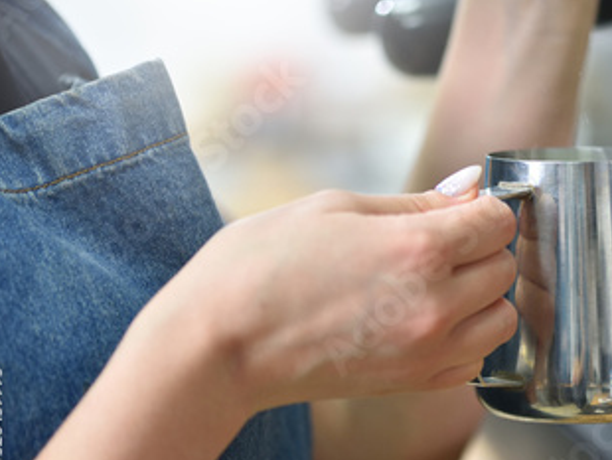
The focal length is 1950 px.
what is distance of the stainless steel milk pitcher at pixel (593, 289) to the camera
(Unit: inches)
~26.9 in
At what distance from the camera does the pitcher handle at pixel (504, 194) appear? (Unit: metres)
~0.674 m
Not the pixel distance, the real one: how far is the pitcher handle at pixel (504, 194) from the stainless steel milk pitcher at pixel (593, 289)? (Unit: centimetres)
~4.7 cm
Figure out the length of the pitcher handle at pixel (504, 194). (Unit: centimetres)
~7.2 cm
